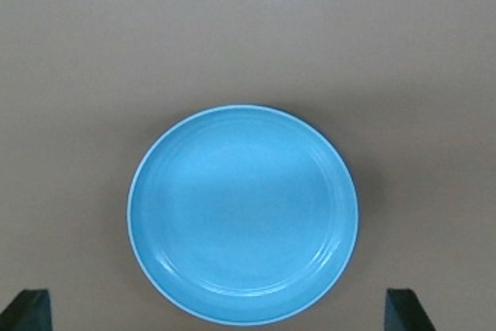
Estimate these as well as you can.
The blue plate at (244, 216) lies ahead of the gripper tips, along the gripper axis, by 13.1 inches.
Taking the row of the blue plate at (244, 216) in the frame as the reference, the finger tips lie below it.
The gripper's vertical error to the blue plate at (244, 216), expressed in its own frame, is 3.2 inches down.
